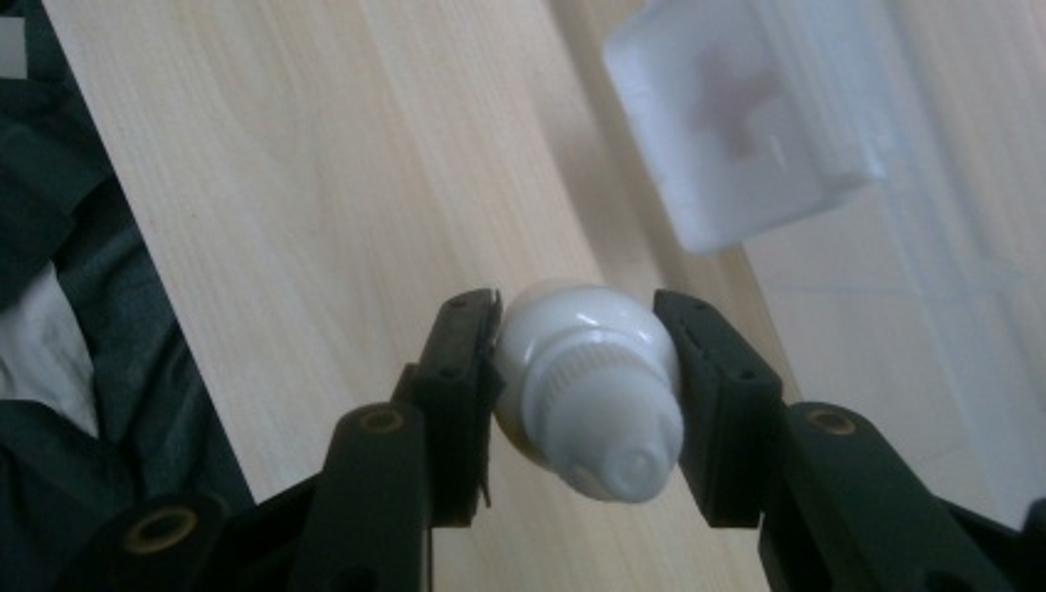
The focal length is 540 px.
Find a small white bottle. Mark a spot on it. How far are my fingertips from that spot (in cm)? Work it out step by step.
Where the fingertips would meet: at (564, 327), depth ≈ 11.2 cm
Small white bottle: at (585, 361), depth ≈ 7.8 cm
Forward = object depth - fingertip depth = 7.8 - 11.2 = -3.4 cm
Right of the fingertips ≈ 0.0 cm
Down from the fingertips ≈ 0.3 cm
Straight-line distance = √(forward² + right² + down²) = √((-3.4)² + 0.0² + 0.3²) = 3.4 cm
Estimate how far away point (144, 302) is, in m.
0.285
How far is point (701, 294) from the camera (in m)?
0.214
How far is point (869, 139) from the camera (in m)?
0.111
